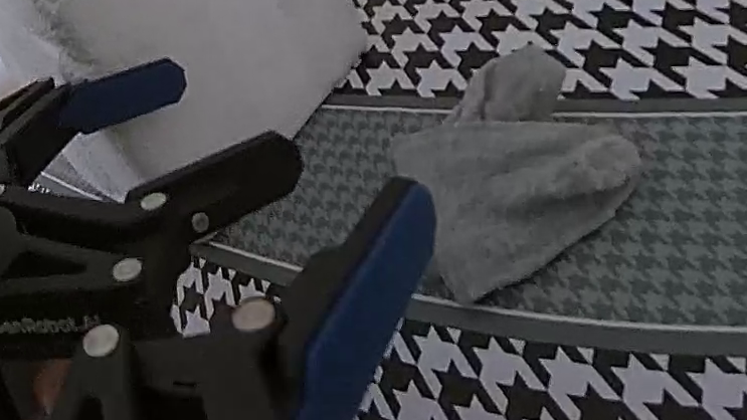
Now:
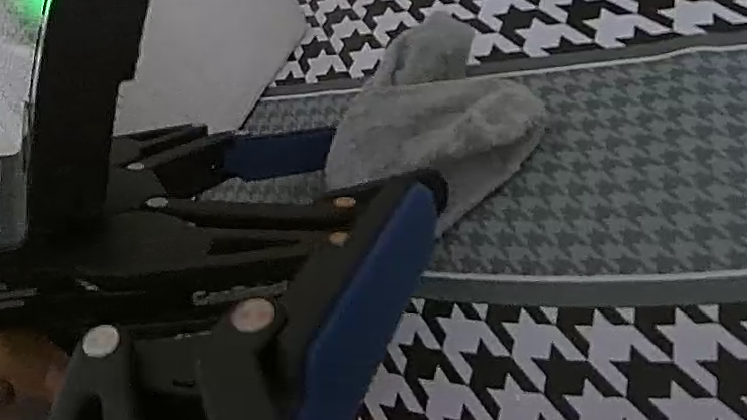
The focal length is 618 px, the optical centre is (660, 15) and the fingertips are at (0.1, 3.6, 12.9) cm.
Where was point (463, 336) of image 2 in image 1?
[500, 368]
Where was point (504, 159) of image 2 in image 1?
[600, 204]
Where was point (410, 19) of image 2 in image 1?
[482, 41]
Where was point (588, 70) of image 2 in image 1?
[682, 119]
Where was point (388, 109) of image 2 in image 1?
[480, 142]
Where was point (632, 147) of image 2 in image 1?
[733, 201]
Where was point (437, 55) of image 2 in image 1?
[529, 91]
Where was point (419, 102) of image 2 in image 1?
[513, 140]
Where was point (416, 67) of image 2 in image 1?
[506, 101]
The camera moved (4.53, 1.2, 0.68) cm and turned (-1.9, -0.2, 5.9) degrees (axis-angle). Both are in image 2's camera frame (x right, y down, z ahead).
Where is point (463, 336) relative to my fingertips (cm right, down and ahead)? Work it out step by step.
Match in image 1: (500, 368)
Lens distortion: too large to triangulate
Estimated depth ≈ 16.8 cm
Right of the camera ≈ -6.2 cm
Down from the camera ≈ 10.1 cm
Offset = (right, down, depth) − fingertips = (-6.2, 10.1, 16.8) − (0.1, 3.6, 12.9) = (-6.3, 6.5, 3.9) cm
Would closing now pinch that exact spot? no
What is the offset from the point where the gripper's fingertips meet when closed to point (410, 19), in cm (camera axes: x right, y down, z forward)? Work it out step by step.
Match in image 1: (482, 41)
Lens distortion: too large to triangulate
Estimated depth ≈ 33.4 cm
Right of the camera ≈ -14.3 cm
Down from the camera ≈ 0.2 cm
Offset = (right, down, depth) − fingertips = (-14.3, 0.2, 33.4) − (0.1, 3.6, 12.9) = (-14.4, -3.4, 20.5) cm
Would closing now pinch that exact spot? no
